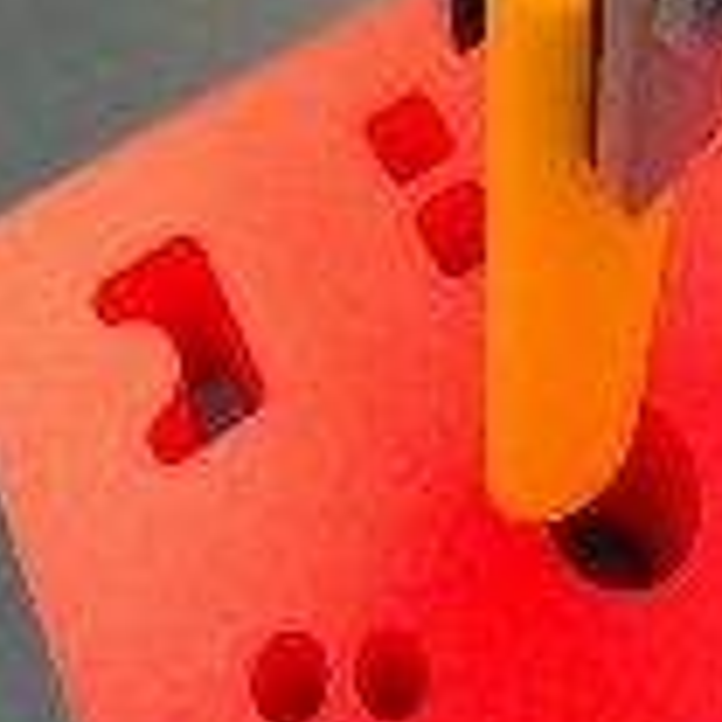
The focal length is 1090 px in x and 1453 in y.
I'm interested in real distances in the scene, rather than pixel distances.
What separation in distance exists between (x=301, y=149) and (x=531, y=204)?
0.12 metres

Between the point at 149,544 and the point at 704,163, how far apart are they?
0.488ft

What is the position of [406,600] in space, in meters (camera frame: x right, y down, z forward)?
(0.010, 0.037, 0.227)

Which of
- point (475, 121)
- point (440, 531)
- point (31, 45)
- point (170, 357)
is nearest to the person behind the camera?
point (440, 531)

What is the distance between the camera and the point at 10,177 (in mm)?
339

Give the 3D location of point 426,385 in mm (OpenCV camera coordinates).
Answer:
(15, 4, 246)

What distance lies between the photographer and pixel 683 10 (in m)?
0.11

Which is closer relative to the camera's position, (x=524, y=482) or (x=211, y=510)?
(x=524, y=482)

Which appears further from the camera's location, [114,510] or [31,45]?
[31,45]

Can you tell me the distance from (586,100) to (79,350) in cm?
14.7

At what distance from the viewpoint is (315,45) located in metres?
0.29

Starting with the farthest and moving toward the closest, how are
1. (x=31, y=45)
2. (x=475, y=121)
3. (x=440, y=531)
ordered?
(x=31, y=45) → (x=475, y=121) → (x=440, y=531)

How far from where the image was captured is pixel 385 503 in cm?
23.6

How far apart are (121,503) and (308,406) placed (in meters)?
0.04

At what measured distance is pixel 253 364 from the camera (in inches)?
10.12

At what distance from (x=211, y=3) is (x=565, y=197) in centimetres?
22.9

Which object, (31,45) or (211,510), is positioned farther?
(31,45)

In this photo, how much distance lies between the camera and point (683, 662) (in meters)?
0.22

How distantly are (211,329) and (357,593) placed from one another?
8.1cm

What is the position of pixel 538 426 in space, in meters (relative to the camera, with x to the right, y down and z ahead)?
(0.032, 0.009, 0.195)

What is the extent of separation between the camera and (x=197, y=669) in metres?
0.23

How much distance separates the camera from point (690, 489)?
239 millimetres

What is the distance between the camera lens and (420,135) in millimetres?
286
